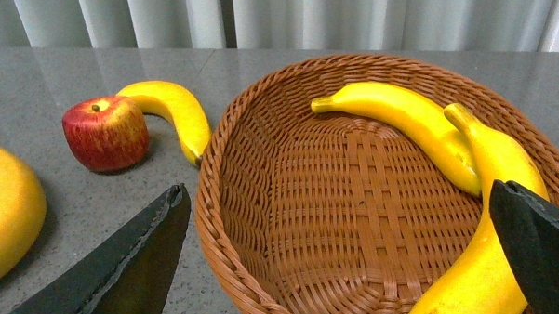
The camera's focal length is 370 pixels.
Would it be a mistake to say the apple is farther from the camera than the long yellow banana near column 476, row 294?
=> no
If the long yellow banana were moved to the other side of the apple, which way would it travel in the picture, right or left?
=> left
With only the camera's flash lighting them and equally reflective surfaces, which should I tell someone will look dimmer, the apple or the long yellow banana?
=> the apple
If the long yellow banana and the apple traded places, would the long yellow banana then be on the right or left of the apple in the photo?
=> left
